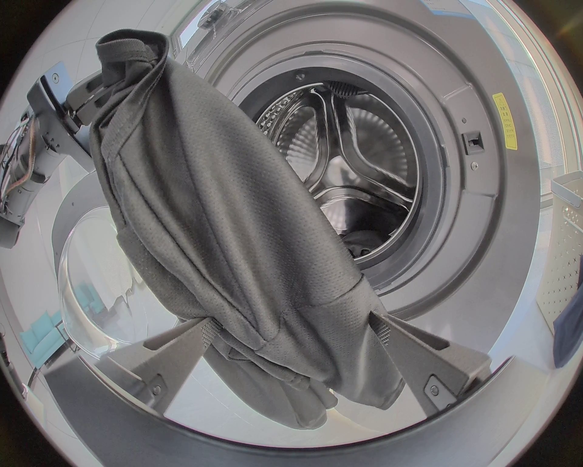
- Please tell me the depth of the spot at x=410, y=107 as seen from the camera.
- Around 0.094 m
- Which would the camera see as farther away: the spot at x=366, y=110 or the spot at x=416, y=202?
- The spot at x=366, y=110
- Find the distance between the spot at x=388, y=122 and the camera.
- Around 0.311 m
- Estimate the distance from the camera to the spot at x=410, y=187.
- Around 0.356 m
